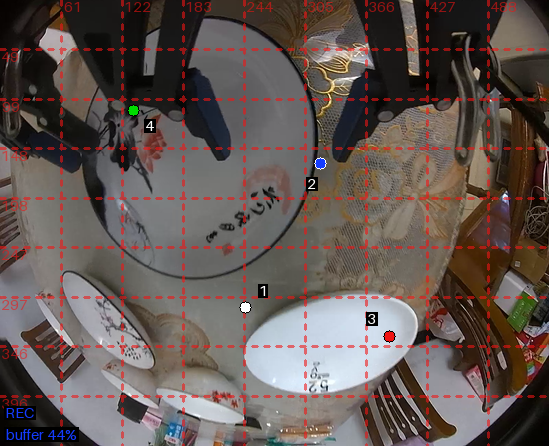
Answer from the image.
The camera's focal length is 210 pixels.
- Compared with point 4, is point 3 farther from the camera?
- Yes.
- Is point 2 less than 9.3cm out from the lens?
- No.
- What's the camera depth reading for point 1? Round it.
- Its depth is about 18cm.
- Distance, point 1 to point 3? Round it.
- Somewhere around 16cm.
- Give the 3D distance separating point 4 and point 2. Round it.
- Roughly 15cm.
